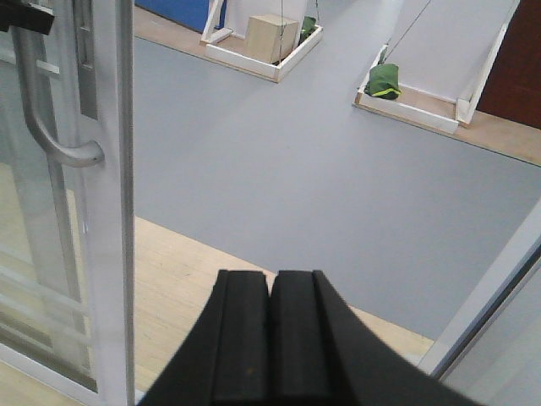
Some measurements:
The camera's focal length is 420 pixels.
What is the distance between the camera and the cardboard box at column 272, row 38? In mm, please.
2673 mm
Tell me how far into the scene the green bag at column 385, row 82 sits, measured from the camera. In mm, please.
2614 mm
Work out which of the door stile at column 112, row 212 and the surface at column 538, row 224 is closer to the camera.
the surface at column 538, row 224
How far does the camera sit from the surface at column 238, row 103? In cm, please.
239.1 cm
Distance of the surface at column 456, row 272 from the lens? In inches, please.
64.6 in
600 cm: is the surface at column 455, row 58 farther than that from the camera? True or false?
false
